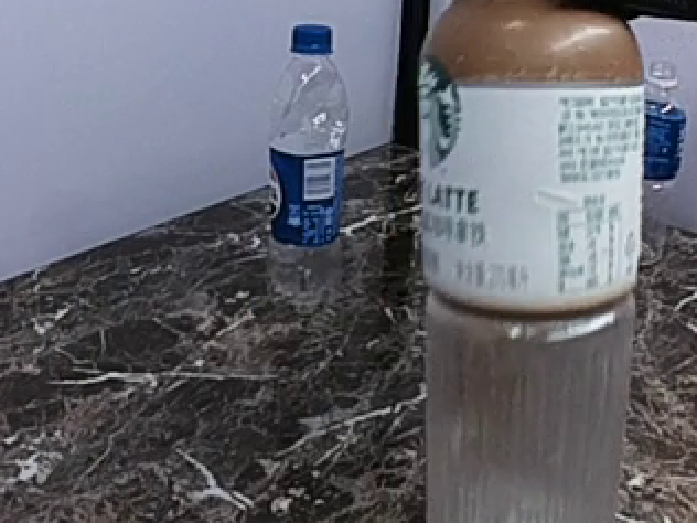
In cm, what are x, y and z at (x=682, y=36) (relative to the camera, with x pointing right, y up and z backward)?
(40.6, 26.8, -82.7)

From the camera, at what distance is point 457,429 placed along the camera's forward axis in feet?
0.487

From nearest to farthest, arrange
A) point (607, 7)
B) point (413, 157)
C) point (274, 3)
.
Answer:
point (607, 7) < point (274, 3) < point (413, 157)

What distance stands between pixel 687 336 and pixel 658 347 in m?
0.041

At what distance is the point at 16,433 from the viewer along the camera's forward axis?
0.467 meters

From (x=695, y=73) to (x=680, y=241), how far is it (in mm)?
216

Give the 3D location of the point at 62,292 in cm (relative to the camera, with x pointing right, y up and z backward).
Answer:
(-25.2, -3.0, -63.8)

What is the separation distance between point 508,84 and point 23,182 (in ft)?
2.115

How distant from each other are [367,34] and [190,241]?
0.431 m

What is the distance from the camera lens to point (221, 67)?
0.825 m

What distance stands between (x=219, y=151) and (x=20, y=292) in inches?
12.21

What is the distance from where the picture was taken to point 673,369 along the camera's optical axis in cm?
56.9

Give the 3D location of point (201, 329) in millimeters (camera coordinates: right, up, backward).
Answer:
(-118, -56, -604)

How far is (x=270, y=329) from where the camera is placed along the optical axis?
0.607 metres

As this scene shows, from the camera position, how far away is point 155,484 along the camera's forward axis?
1.444 feet

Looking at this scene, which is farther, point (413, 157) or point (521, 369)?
point (413, 157)

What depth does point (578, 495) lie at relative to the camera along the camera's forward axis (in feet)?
0.482

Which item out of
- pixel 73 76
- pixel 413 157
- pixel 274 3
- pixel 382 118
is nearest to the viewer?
pixel 73 76

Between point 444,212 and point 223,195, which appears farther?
point 223,195

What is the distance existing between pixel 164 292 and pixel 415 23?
601 millimetres

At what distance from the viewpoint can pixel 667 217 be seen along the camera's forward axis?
36.05 inches

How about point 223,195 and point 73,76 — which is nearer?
point 73,76

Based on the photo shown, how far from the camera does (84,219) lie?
74.6 centimetres
